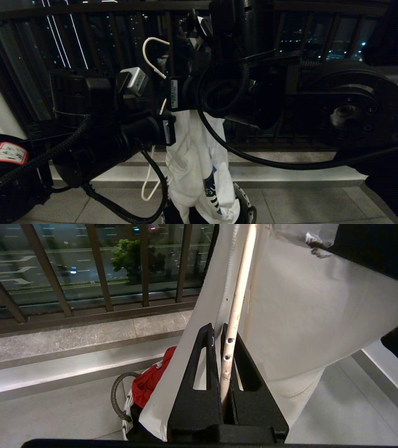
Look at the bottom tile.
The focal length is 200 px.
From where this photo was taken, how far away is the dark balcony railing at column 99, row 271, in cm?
59.4 cm
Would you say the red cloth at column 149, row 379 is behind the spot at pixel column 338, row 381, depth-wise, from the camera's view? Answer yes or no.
no
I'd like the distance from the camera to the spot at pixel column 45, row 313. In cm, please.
66.8 cm
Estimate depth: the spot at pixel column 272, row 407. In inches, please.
3.0 in
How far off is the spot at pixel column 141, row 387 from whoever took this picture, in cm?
58.3 cm
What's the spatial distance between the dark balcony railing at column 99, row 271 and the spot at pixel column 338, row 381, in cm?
128.4 cm
